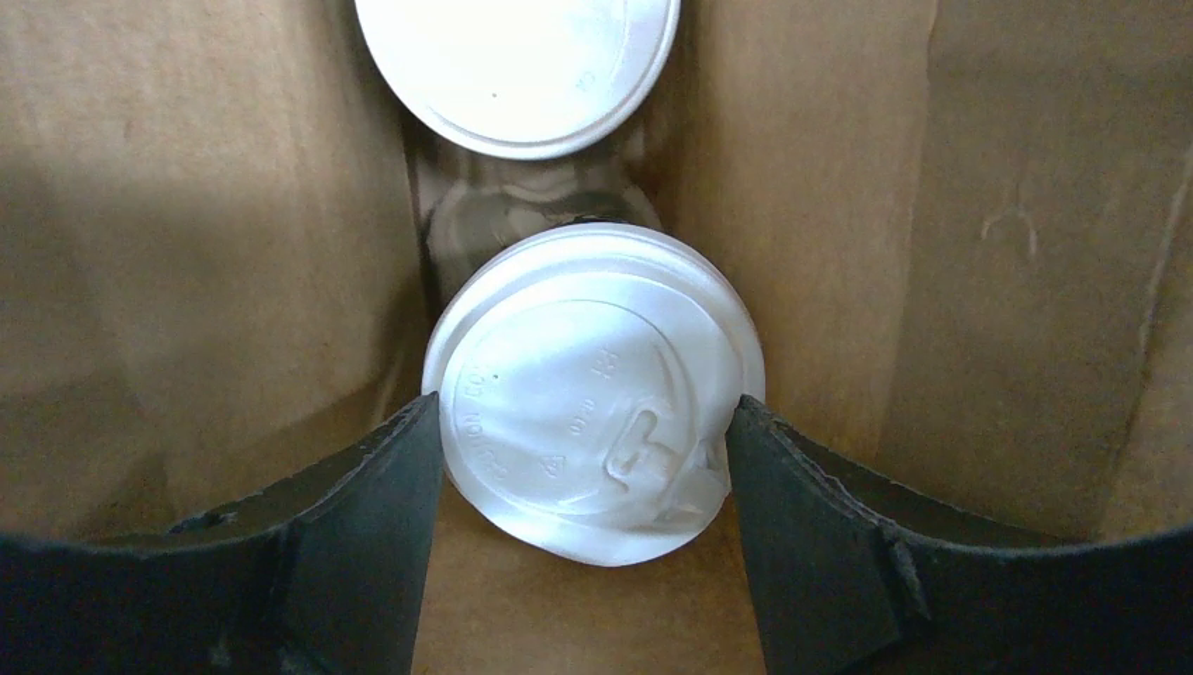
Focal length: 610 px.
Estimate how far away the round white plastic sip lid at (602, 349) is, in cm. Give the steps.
Actual size ≈ 8.4 cm
Opposite edges: (532, 543), (646, 229)
Size in pixels = √((646 - 532)² + (543 - 229)²) = 334 px
Distance = focal length · actual size / size in pixels = 610 · 8.4 / 334 = 15.3 cm
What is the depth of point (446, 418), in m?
0.146
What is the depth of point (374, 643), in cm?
9.6
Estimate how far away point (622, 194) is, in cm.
23.2
